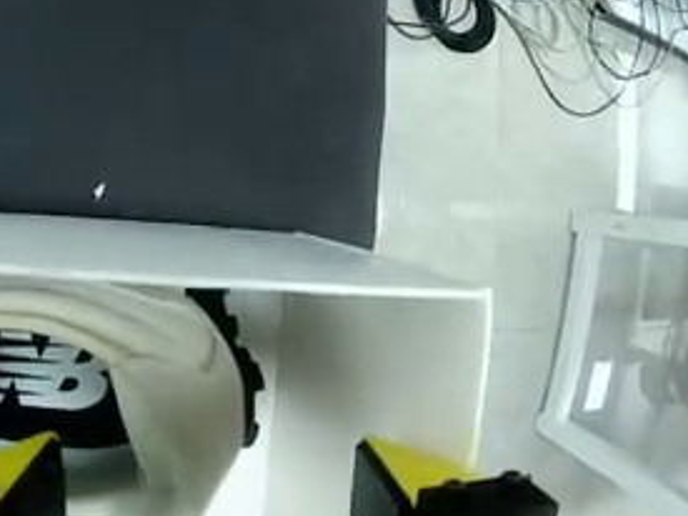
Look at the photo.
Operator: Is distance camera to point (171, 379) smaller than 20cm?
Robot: yes
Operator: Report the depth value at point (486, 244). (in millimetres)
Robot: 1171
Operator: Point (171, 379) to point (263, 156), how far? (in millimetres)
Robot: 120
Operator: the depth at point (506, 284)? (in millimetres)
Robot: 1204
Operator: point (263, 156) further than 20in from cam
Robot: no
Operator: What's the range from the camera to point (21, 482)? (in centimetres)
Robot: 7.4
